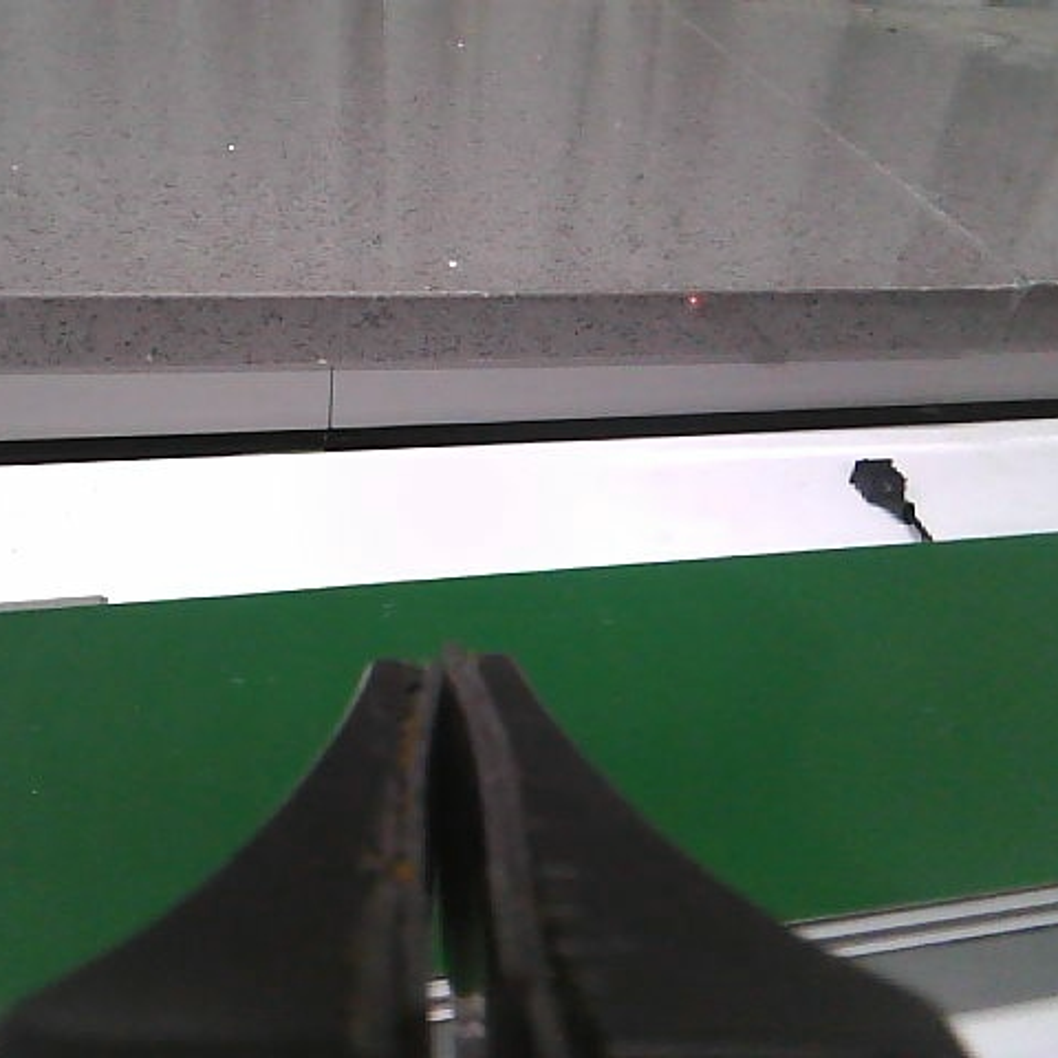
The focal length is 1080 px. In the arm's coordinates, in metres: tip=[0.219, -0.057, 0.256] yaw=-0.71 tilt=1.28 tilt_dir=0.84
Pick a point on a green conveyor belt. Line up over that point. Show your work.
Green conveyor belt: pixel (884, 726)
Spot straight below the gripper: below the picture
Error right in the picture: about 0.170 m
Error up in the picture: about 0.172 m
Picture right, in the arm's axes = (cos(yaw), sin(yaw)) = (cos(-0.71), sin(-0.71)) = (0.758, -0.652)
Picture up, in the arm's axes = (-sin(yaw), cos(yaw)) = (0.652, 0.758)
Move = error right * picture right + error up * picture up = 0.170 * (0.758, -0.652) + 0.172 * (0.652, 0.758) = (0.241, 0.020) m
Goal = tip + move = (0.219, -0.057) + (0.241, 0.020) = (0.460, -0.037) m
Length of the move = sqrt(0.241^2 + 0.020^2) = 0.242 m
Lined up to begin with (within 0.02 m)? 0.242 >= 0.02, so no
